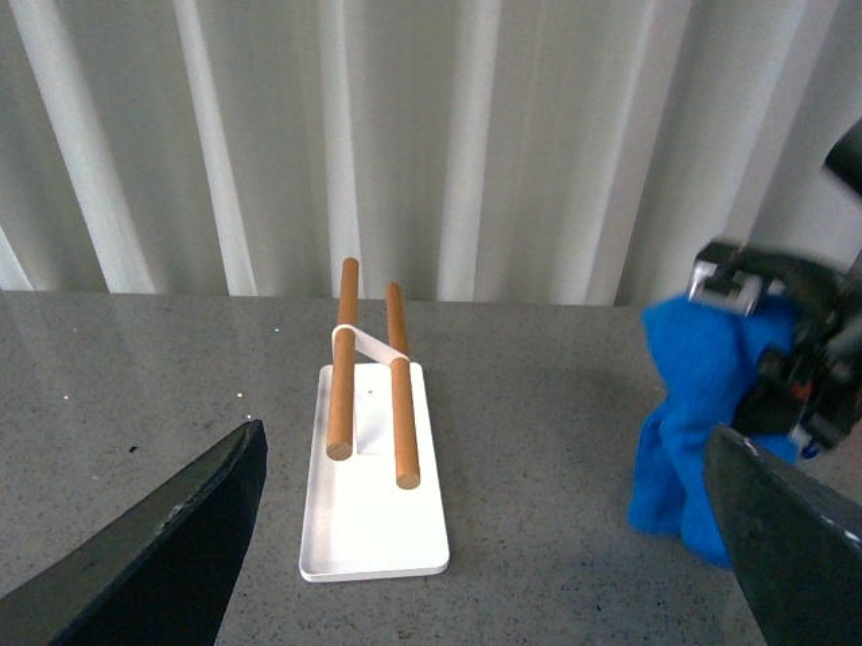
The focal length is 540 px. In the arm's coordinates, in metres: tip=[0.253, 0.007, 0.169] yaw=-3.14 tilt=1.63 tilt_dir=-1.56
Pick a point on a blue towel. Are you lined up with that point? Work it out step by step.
Blue towel: at (705, 346)
Spot straight below the gripper: below the picture
Gap right in the picture ≈ 0.145 m
Gap up in the picture ≈ 0.182 m
Picture right, in the arm's axes = (cos(yaw), sin(yaw)) = (cos(-3.14), sin(-3.14)) = (-1.000, -0.002)
Picture up, in the arm's axes = (-sin(yaw), cos(yaw)) = (0.002, -1.000)
Move = gap right · picture right + gap up · picture up = 0.145 · (-1.000, -0.002) + 0.182 · (0.002, -1.000) = (-0.145, -0.182) m
New position = tip + move = (0.253, 0.007) + (-0.145, -0.182) = (0.108, -0.175) m
Length of the move = √((-0.145)² + (-0.182)²) = 0.233 m
Lined up (within 0.02 m)? 0.233 ≥ 0.02, so no
